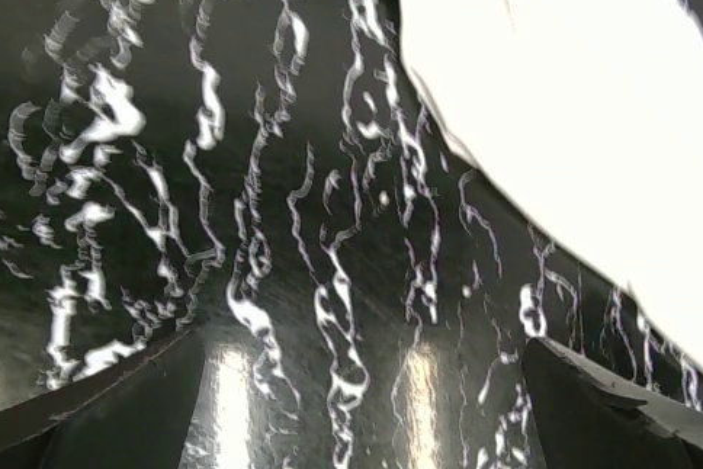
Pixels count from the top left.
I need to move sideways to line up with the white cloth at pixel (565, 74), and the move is 167 mm right.
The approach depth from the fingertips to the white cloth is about 363 mm.
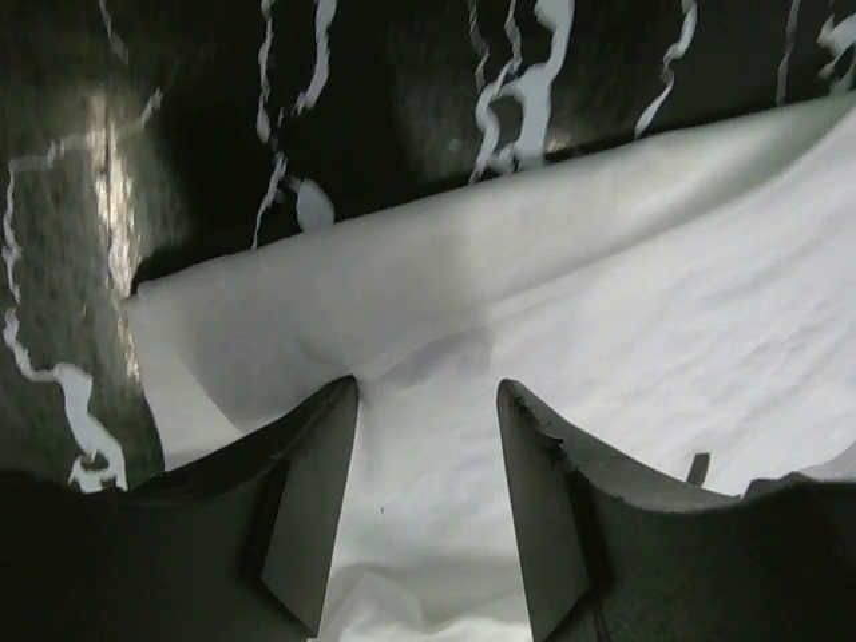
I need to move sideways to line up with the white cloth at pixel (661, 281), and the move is 76 mm right.
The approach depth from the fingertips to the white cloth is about 38 mm.
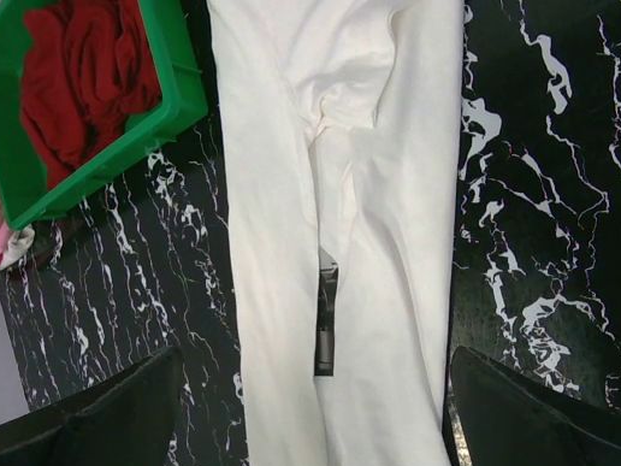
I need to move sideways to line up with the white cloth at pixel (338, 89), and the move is 17 mm right.
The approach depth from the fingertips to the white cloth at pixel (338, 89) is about 298 mm.
